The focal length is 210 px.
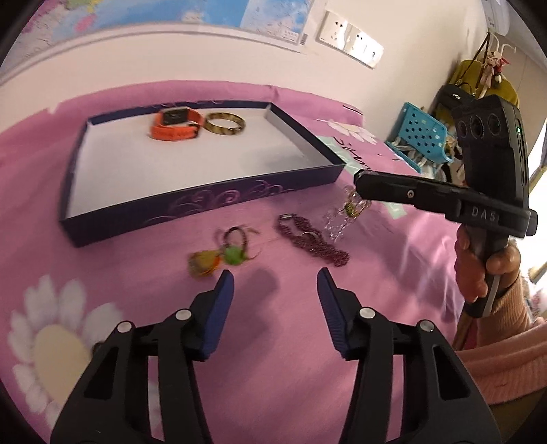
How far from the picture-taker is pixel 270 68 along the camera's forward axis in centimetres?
35.5

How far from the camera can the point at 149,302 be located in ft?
0.358

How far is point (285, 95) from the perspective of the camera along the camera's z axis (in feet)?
1.325

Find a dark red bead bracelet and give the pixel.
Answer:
(310,240)

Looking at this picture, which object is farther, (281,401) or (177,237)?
(177,237)

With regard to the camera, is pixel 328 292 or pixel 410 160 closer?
pixel 328 292

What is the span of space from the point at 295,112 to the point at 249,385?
0.498m

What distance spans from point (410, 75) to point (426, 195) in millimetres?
840

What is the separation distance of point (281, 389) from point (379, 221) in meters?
0.216

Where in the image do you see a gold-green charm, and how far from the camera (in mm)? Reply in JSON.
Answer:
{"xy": [348, 211], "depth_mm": 153}

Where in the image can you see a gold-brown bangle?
[226,124]

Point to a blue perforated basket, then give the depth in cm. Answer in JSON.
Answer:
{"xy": [420, 136], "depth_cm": 67.8}

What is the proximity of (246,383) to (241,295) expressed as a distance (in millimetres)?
60

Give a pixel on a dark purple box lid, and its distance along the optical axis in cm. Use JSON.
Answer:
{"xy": [211, 201], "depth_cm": 16.6}

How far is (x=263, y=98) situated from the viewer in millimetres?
382

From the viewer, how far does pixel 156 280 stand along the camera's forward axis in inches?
4.74

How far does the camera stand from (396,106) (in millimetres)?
667

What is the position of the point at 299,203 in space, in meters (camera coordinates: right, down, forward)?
(0.025, -0.017, 0.215)

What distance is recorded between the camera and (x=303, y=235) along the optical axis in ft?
0.617

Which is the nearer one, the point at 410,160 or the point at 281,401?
the point at 281,401

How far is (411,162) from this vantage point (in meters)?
0.731

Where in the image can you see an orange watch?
(173, 124)

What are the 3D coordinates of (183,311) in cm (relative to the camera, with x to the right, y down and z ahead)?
(-3.8, 3.8, 7.5)
